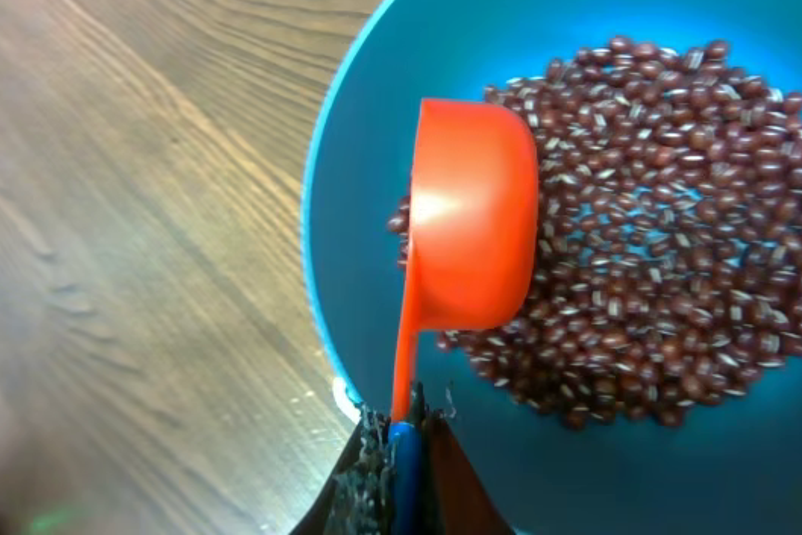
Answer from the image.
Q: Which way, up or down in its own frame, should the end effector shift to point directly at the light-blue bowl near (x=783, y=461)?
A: Shift down.
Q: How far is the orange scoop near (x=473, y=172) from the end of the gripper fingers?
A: Roughly 58 mm.
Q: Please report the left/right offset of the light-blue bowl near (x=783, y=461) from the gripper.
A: 89 mm to the right, more or less.
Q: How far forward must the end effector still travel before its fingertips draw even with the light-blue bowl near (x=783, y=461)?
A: The light-blue bowl near (x=783, y=461): 17 mm.
